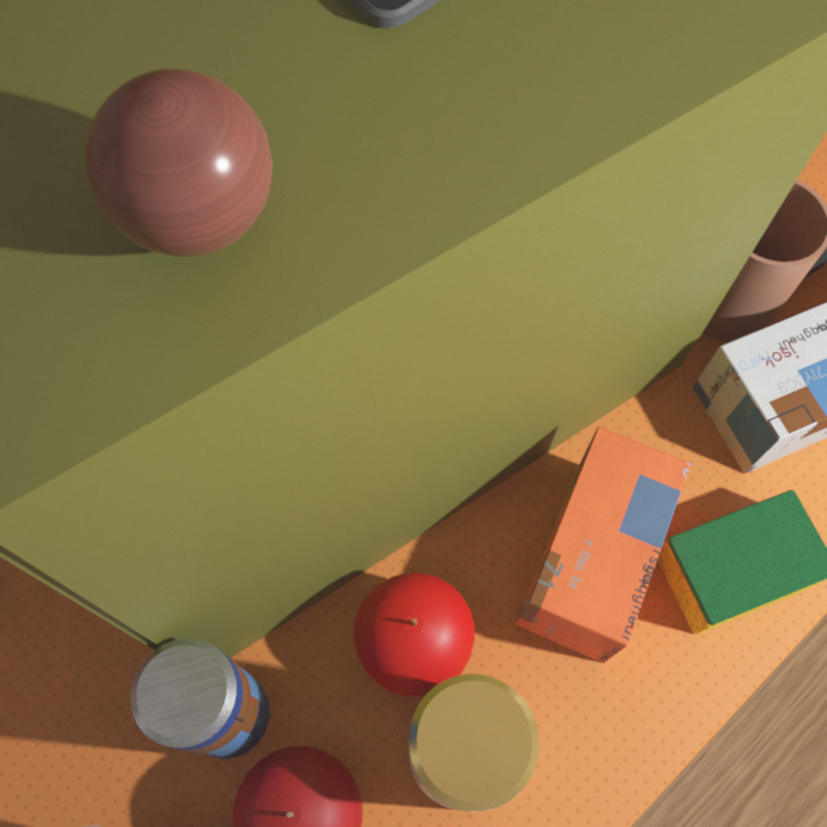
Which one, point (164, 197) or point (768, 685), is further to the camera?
point (768, 685)

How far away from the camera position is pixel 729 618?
0.585 meters

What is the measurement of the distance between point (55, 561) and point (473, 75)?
0.230 meters

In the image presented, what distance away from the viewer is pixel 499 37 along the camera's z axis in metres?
0.356

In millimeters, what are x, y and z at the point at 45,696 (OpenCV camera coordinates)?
(-233, 179, 604)

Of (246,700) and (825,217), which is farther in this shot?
(825,217)

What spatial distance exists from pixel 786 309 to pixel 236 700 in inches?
19.15

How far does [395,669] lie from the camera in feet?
1.818

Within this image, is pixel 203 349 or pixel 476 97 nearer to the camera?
pixel 203 349

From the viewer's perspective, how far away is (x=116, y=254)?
0.320 metres

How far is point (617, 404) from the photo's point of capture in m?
0.673

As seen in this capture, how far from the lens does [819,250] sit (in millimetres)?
606

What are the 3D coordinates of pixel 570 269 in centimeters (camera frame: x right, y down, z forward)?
(6.6, -6.1, 40.2)

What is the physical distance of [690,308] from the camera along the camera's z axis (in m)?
0.573

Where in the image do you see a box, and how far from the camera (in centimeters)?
[604,546], 56.7 centimeters

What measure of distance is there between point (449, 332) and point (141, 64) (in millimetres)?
152

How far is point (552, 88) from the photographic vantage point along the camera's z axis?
1.138 ft

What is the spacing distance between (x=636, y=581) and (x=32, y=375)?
376 millimetres

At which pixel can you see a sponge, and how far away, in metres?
(743, 561), 0.598 metres
